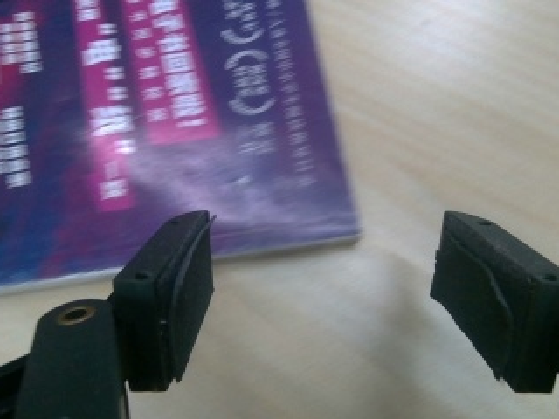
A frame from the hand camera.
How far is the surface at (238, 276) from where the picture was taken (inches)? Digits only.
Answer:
4.7
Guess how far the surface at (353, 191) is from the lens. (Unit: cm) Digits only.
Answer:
12.9
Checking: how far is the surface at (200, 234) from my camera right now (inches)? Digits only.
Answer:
3.4
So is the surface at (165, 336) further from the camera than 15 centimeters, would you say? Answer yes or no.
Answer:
no
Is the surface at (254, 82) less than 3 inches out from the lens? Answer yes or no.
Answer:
no
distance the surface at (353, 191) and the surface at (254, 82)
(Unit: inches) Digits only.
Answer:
2.1
